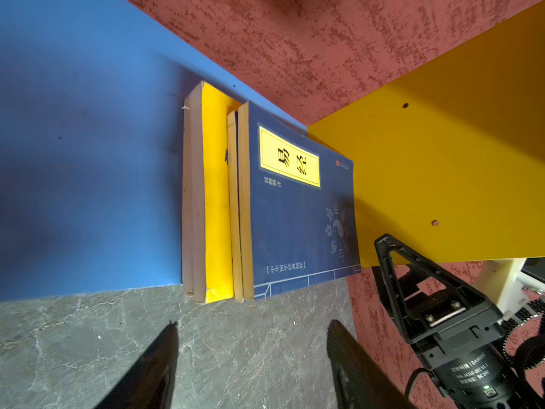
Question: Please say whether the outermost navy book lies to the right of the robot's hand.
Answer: yes

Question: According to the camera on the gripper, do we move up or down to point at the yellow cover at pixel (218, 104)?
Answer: up

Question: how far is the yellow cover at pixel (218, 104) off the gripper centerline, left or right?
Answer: left 1.0 in

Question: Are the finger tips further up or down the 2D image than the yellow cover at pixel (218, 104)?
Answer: down

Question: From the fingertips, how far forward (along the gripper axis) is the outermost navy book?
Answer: 4.9 in

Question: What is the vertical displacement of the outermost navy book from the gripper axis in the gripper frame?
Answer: up 0.6 in

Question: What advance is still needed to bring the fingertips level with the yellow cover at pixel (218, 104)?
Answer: 5.0 in

